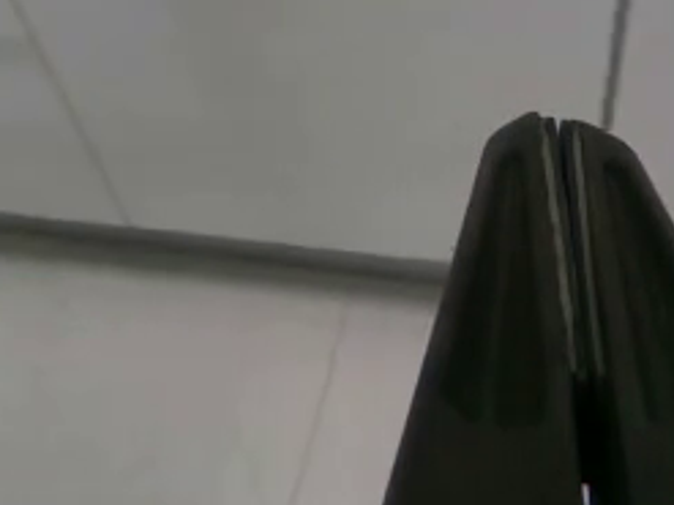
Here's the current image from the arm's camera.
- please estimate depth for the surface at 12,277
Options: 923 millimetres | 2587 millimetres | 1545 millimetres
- 923 millimetres
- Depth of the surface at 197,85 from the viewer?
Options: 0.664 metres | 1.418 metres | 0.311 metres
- 0.664 metres
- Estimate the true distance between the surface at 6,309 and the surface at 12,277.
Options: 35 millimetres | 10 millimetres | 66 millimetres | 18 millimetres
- 35 millimetres
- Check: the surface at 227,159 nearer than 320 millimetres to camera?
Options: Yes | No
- No
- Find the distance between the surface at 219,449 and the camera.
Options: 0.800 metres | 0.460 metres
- 0.800 metres
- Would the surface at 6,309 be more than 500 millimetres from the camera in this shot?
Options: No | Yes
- Yes
